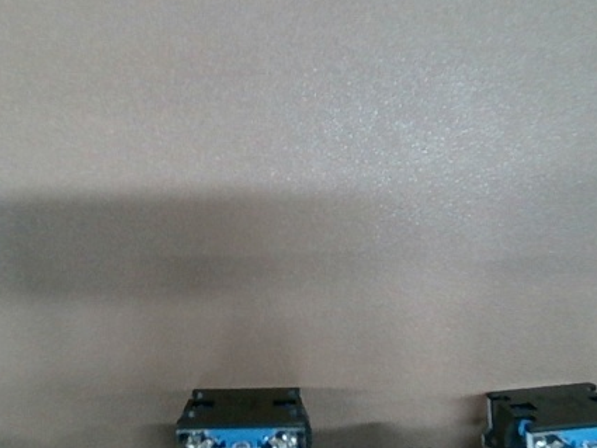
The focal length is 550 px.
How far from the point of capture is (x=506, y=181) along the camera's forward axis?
151 mm

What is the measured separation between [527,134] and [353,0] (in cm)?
5.9

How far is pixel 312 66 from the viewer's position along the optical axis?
0.147 m

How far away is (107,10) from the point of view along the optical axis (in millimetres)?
144

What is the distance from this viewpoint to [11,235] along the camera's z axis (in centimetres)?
14.7

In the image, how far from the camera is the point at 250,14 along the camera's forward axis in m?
0.145

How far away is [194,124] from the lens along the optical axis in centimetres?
14.7

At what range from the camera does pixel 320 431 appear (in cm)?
15.4

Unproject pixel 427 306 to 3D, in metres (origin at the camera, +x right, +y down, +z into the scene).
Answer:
(0.036, 0.023, 0.152)

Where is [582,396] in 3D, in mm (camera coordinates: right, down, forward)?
(78, 47, 147)

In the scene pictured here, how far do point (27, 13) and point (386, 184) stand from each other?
0.345 ft

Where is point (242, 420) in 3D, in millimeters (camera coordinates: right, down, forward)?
(-14, 49, 132)

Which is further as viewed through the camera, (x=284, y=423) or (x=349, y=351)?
(x=349, y=351)

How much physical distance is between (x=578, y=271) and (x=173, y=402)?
0.394 ft

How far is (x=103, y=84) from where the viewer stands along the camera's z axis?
145 millimetres

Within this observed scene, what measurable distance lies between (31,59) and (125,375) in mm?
89

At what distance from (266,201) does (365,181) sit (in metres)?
0.028

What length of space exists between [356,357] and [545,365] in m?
0.055

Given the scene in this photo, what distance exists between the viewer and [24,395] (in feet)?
0.491
